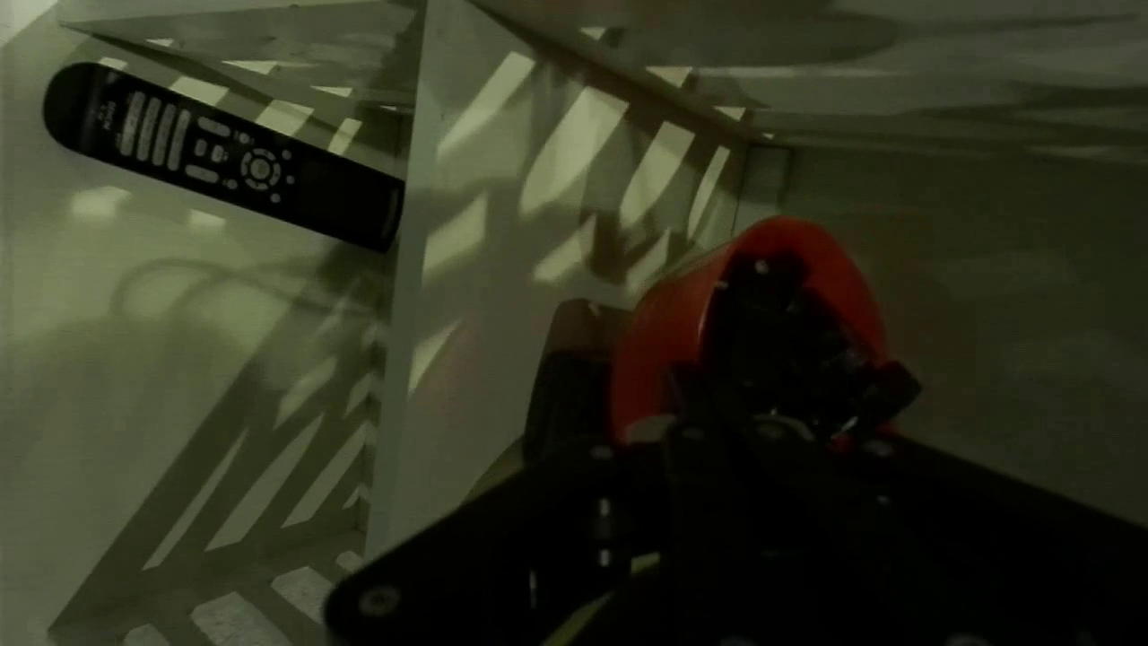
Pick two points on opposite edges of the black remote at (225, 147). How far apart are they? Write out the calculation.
Actual span ≈ 5.3 cm
Endpoints: (209, 196), (236, 116)
Span in the image = √((236 - 209)² + (196 - 116)²) = 84 px
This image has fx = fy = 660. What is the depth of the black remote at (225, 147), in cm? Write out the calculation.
Depth = focal length · actual span / span in the image = 660 · 5.3 / 84 = 41.6 cm
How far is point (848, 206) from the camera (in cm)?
34.2
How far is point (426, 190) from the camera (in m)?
0.193
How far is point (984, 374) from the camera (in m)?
0.311
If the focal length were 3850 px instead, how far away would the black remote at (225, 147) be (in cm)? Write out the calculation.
Depth = focal length · actual span / span in the image = 3850 · 5.3 / 84 = 242.9 cm
